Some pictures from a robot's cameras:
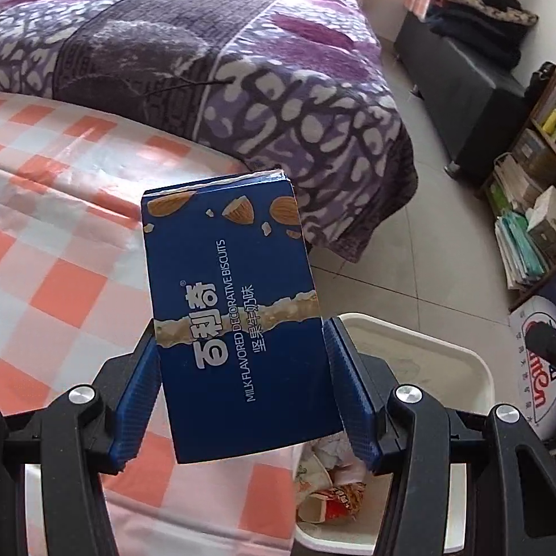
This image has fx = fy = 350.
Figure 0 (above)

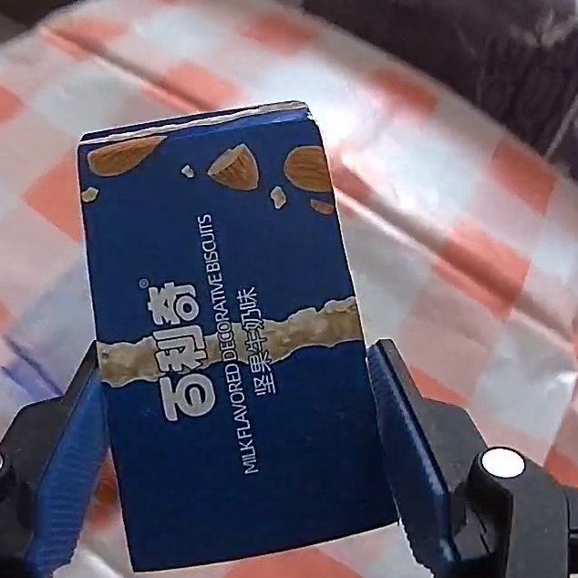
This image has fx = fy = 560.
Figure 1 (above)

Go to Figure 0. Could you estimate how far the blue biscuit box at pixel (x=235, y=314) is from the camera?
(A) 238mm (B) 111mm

(B)

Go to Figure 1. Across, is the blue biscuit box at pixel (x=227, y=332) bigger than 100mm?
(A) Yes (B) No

(B)

